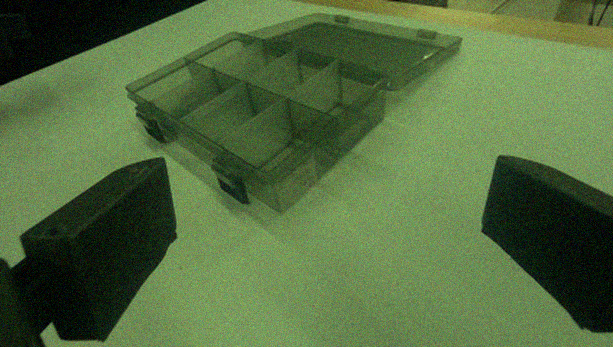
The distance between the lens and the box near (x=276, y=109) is 9.1 in.
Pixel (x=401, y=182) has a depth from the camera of 8.5 in.
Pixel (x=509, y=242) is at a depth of 3.2 in.
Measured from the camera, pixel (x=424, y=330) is 5.9 in away.
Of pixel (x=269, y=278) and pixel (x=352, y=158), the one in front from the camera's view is pixel (x=269, y=278).
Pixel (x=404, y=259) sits 7.0 in from the camera.
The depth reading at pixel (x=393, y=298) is 6.4 in.
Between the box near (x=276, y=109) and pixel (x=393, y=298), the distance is 5.8 in.
